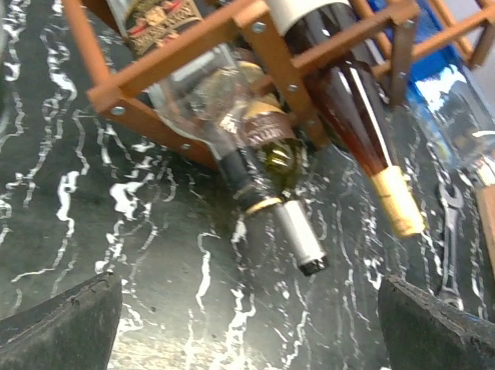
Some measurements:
distance gripper fingertips→the dark bottle @ (311, 10)? Report lengths in cm. Number only. 32.5
teleop check: sideways distance from claw to the label @ (160, 16)? Report lengths in cm. Number only. Positive means right. -6.5
How far would the fingers have to move in a straight line to touch the wine rack @ (239, 18)? Report lengths in cm. Number only. 17.9
Is the black cap @ (317, 265) leftward or rightward of the gripper? right
